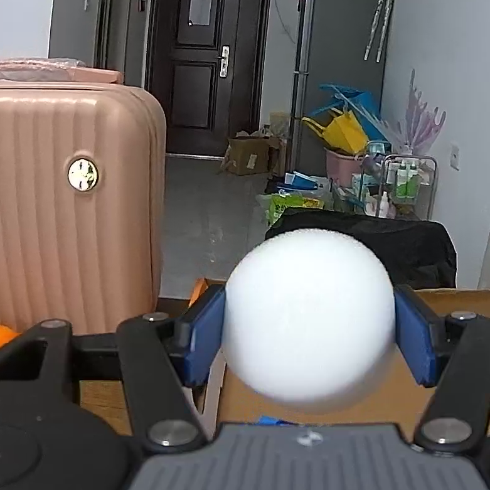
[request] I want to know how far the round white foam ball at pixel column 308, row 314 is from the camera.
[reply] 12.1 cm
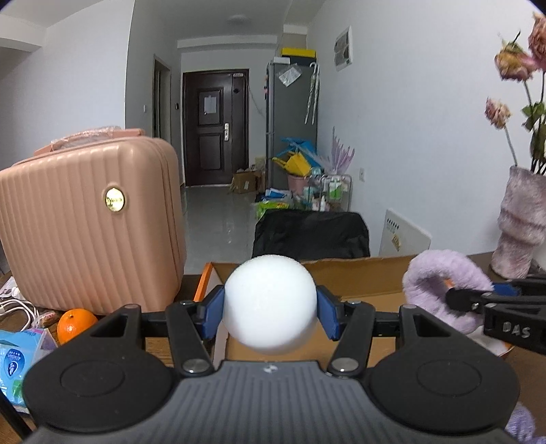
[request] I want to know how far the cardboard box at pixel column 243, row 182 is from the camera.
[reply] 404.3 cm
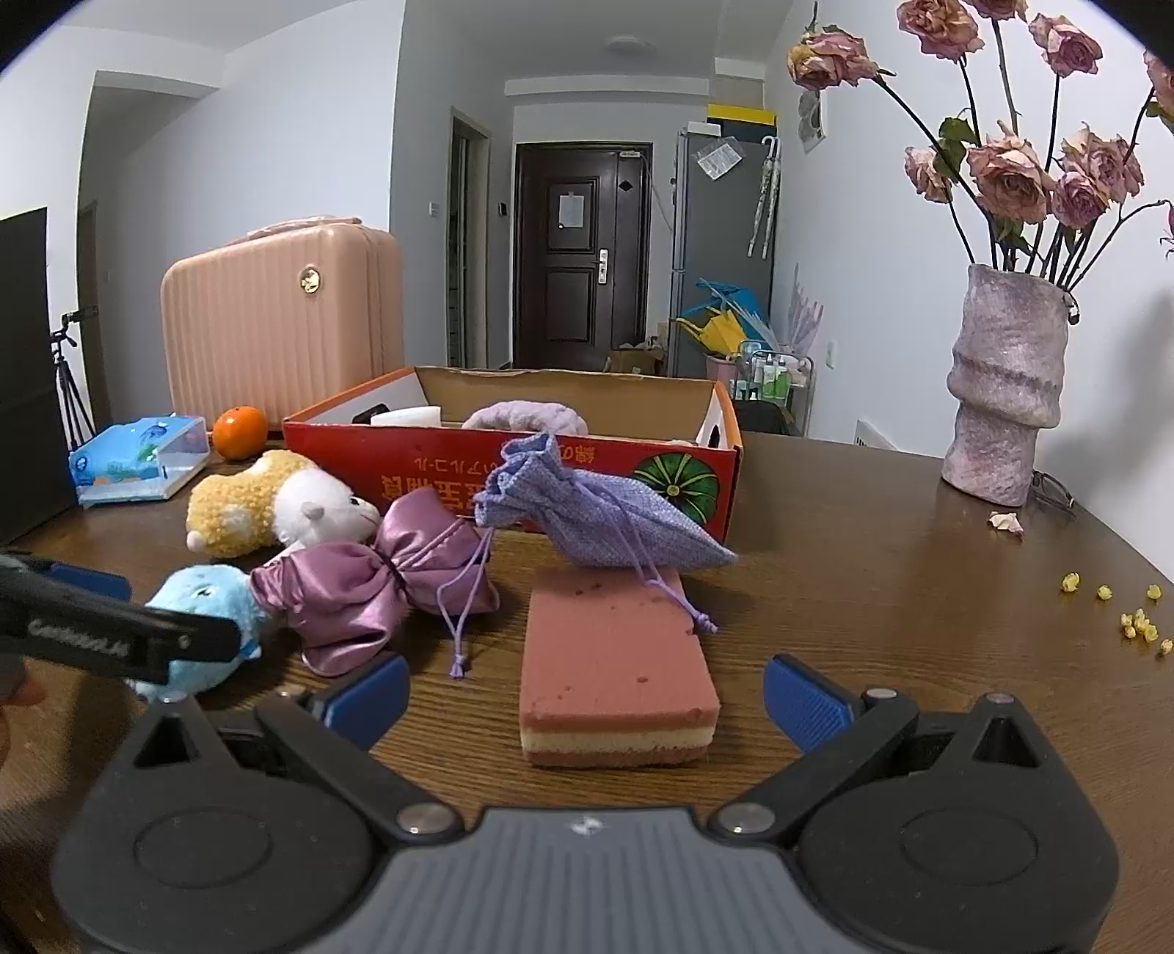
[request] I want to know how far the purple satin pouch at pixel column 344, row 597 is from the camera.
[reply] 22.1 cm
